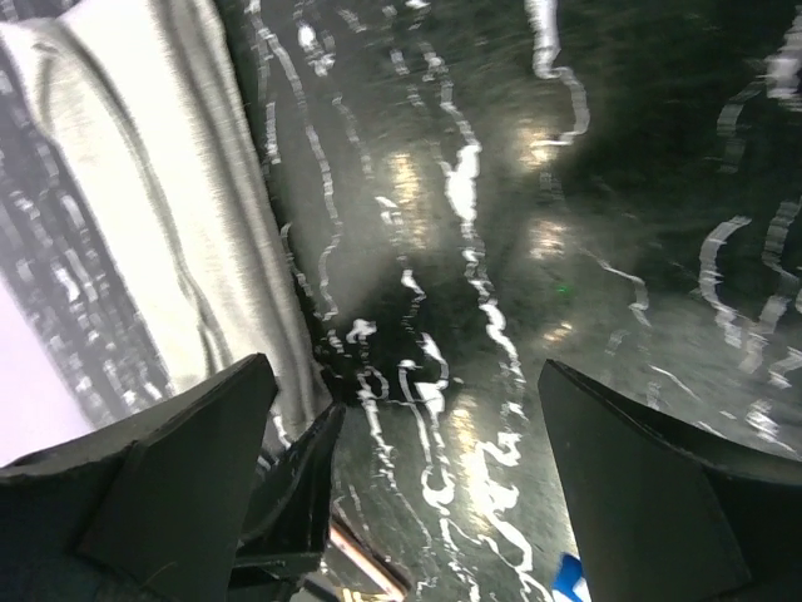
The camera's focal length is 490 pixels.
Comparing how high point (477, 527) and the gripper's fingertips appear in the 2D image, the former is lower.
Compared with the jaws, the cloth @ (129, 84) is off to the left.
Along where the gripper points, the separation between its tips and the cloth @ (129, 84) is 6.7 inches.
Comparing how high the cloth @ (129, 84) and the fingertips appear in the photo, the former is higher.
